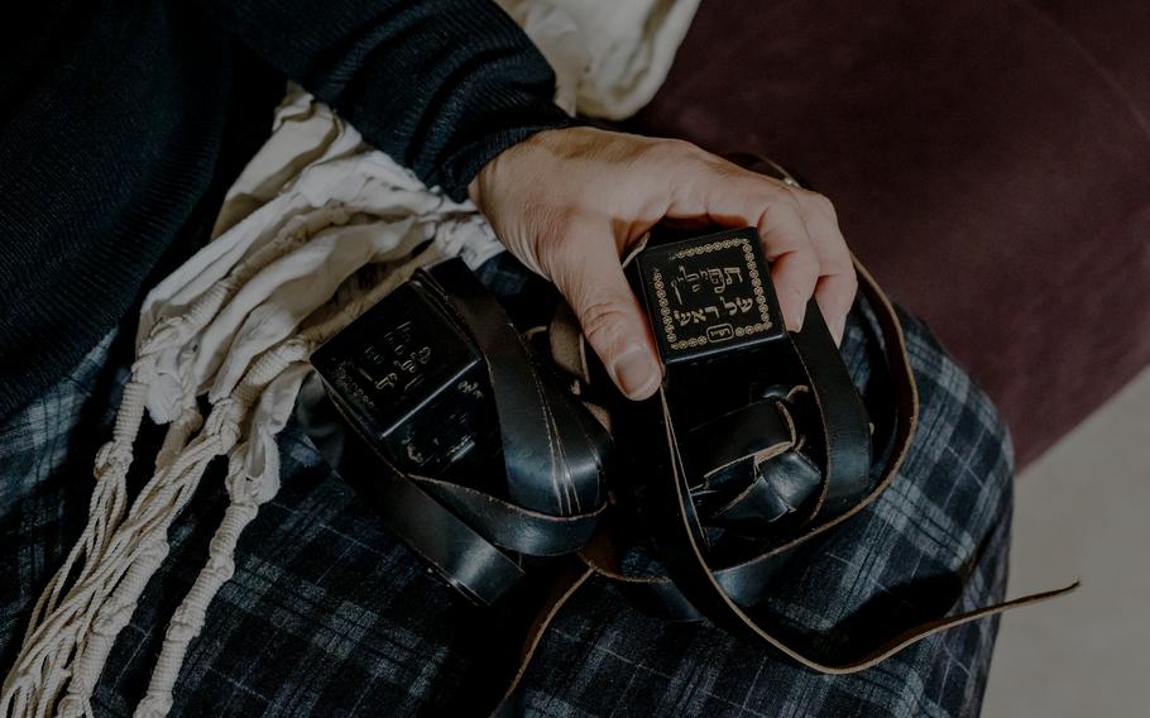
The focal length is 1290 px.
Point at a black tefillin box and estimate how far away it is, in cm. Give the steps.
Position in the image: (412, 382)
Edge pixels: (364, 314), (473, 478)
Span in pixels = sqrt((473 - 364)^2 + (478 - 314)^2) = 197 px
Real span: about 6.8 cm
Depth = focal length * real span / span in pixels = 1290 * 6.8 / 197 = 44.5 cm
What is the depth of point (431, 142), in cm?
52.1
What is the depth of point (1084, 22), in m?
0.543
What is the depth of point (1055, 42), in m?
0.542
